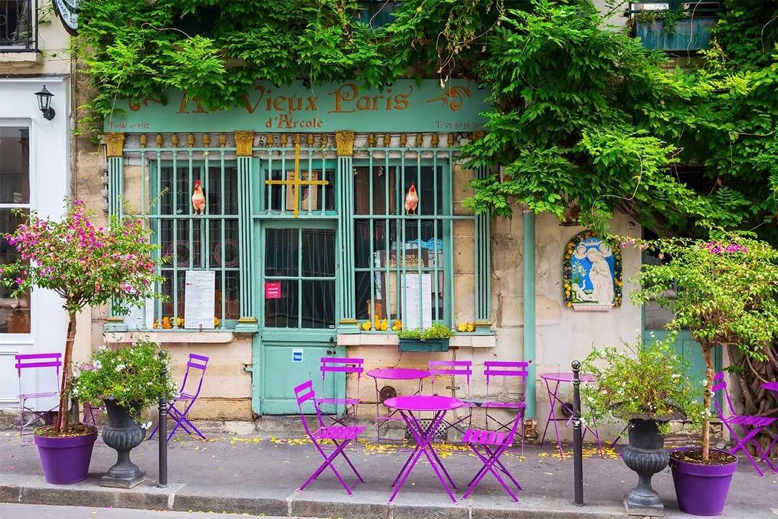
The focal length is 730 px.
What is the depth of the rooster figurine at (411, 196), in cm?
866.4
